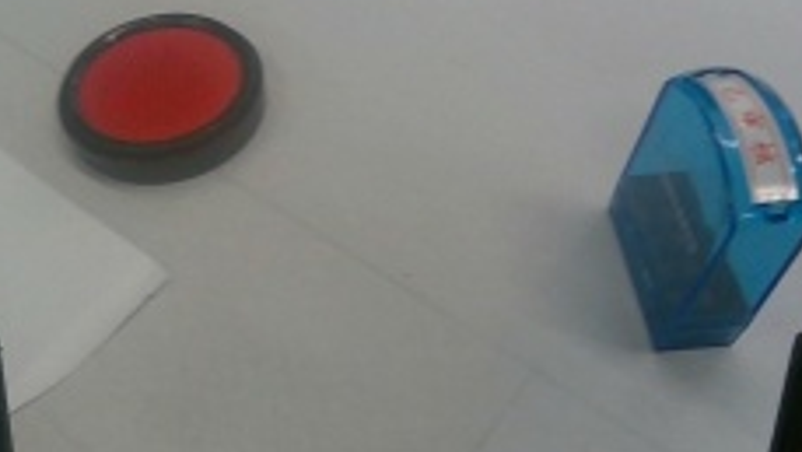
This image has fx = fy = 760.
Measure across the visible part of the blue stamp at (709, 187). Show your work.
Physical size ~ 6.1 cm
Opposite edges: (677, 79), (750, 321)
Size in the image = sqrt((750 - 677)**2 + (321 - 79)**2) = 253 px
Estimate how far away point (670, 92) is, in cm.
18.3
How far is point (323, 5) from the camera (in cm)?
28.7
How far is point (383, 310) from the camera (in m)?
0.22
